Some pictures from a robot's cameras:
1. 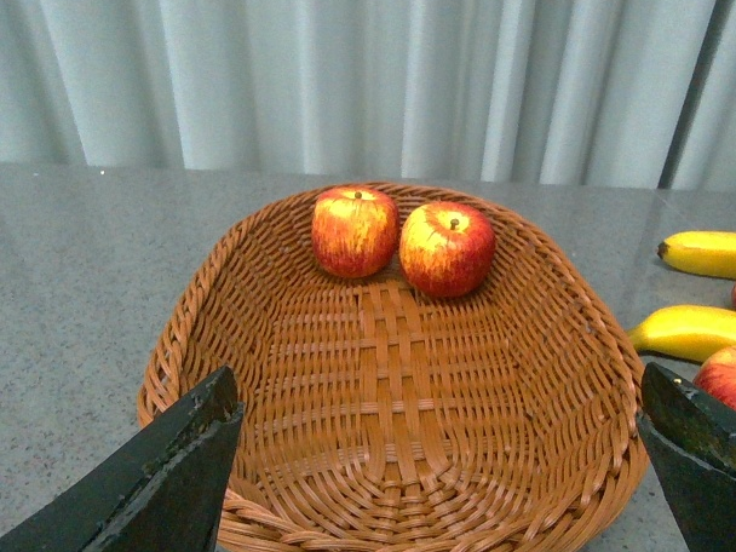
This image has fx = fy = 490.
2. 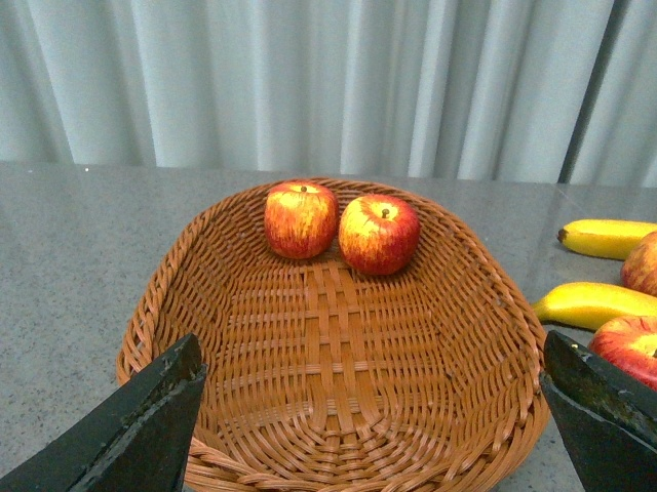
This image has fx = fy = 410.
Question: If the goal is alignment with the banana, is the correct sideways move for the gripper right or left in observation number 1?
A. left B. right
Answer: B

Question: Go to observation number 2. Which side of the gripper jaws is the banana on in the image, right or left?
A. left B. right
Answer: B

